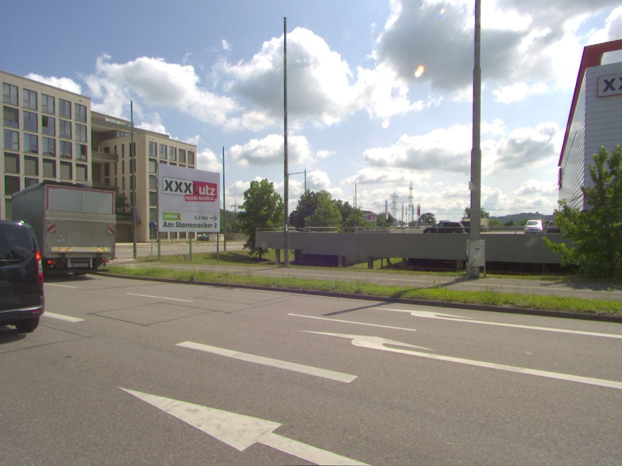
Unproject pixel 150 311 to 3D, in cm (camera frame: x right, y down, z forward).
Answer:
(-351, 165, 844)

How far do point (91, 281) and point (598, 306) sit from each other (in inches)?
636

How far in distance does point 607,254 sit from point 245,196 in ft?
106

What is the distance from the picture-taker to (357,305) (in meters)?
9.25

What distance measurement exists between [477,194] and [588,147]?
60.1 meters

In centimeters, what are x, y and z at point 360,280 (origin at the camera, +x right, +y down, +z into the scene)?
(172, 157, 1304)

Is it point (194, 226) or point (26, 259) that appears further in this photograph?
point (194, 226)

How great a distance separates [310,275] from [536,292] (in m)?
7.69

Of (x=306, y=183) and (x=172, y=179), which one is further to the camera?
(x=306, y=183)

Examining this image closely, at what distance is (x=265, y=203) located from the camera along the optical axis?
40535mm

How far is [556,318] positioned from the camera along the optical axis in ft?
25.1

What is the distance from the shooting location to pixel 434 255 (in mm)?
19309

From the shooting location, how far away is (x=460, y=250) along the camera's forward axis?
734 inches

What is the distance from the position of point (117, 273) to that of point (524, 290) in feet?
52.8

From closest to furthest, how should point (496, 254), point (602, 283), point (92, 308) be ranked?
point (92, 308), point (602, 283), point (496, 254)

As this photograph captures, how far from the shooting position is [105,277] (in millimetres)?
16788

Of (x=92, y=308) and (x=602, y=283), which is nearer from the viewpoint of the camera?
(x=92, y=308)

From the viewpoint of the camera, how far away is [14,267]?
5993 mm

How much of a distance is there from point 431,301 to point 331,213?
4244 cm

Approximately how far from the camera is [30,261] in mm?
6191

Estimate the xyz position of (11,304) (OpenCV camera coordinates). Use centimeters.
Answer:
(-456, 105, 594)

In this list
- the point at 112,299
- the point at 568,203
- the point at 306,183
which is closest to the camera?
the point at 112,299

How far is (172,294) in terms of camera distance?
11113 mm
